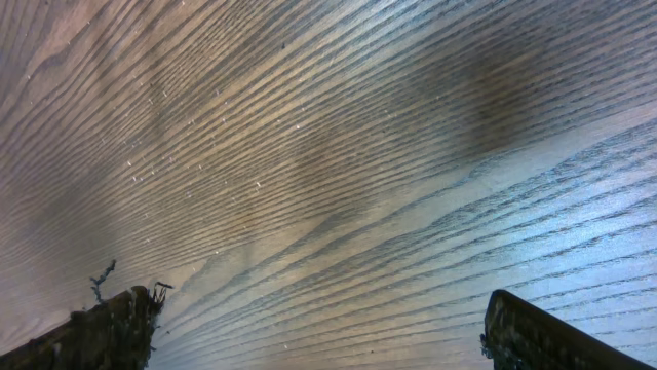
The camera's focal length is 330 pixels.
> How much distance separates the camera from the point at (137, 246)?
Approx. 25.3 centimetres.
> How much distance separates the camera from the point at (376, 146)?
Approx. 14.5 centimetres.
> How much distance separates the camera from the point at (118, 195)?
Approx. 23.4 centimetres.
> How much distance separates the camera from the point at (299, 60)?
Approx. 14.2 centimetres.
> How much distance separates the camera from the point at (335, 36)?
Approx. 13.2 centimetres.
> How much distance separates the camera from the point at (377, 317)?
Approx. 18.8 centimetres.
